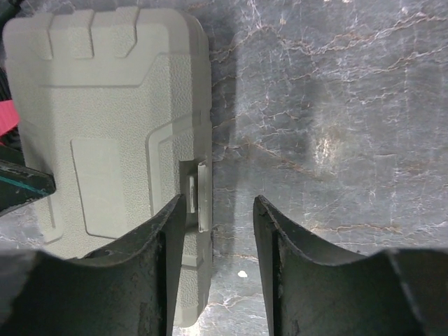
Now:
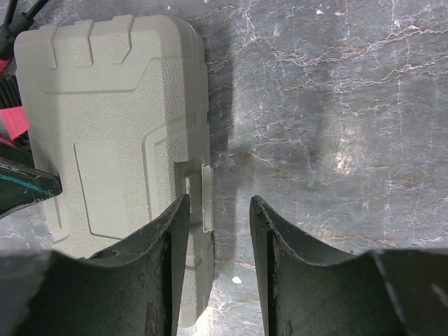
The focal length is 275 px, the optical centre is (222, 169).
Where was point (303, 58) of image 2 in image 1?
[310, 46]
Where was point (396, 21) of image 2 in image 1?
[404, 8]
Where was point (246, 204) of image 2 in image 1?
[252, 196]
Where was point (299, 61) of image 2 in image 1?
[306, 50]
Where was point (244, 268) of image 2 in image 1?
[250, 261]
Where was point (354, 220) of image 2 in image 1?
[361, 208]
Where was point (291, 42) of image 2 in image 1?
[298, 30]
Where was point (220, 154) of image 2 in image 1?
[225, 146]
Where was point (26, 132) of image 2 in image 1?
[15, 128]
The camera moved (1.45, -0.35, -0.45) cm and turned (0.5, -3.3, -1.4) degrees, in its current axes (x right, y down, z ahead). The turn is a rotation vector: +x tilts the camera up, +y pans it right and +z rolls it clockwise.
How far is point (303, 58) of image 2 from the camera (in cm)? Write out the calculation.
Match in image 1: (310, 46)
Lens distortion: small
With the camera's turn undone = (310, 46) rotated by (-0.5, 3.3, 1.4) degrees = (330, 49)
Shift in x = 330 - 303 = 27 px
Pixels from centre = 330 - 222 = 108 px
Depth = (focal length · move right - pixels from centre · move ahead) / shift = (275 · 1.45 - 108 · (-0.45)) / 27 = (398.75 - (-48.6)) / 27 = 447.35 / 27 = 16.6 cm
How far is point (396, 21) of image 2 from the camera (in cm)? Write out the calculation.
Match in image 1: (404, 8)
Lens distortion: small
With the camera's turn undone = (404, 8) rotated by (-0.5, 3.3, 1.4) degrees = (431, 9)
Shift in x = 431 - 396 = 35 px
Pixels from centre = 431 - 222 = 209 px
Depth = (focal length · move right - pixels from centre · move ahead) / shift = (275 · 1.45 - 209 · (-0.45)) / 35 = (398.75 - (-94.05)) / 35 = 492.8 / 35 = 14.1 cm
